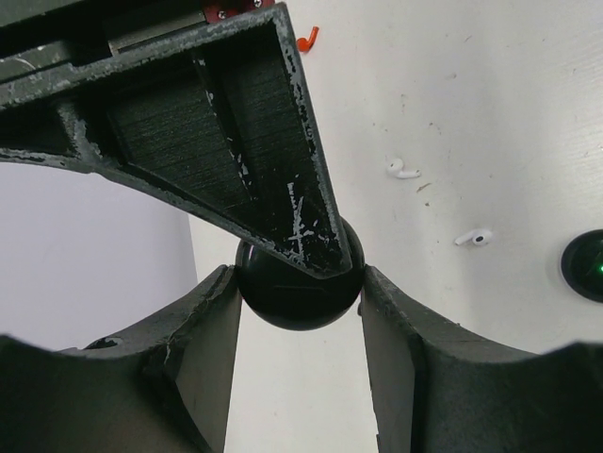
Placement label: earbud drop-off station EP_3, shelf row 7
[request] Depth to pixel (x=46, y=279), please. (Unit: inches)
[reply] 21.2 inches
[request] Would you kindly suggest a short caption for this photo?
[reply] Gripper holding a dark rounded object above earbuds
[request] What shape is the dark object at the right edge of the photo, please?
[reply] It looks round, with part of it cut off by the edge of the photo.
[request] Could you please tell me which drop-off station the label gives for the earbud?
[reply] The label gives drop-off station EP_3.
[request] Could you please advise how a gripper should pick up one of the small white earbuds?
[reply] Gently, with a light grip
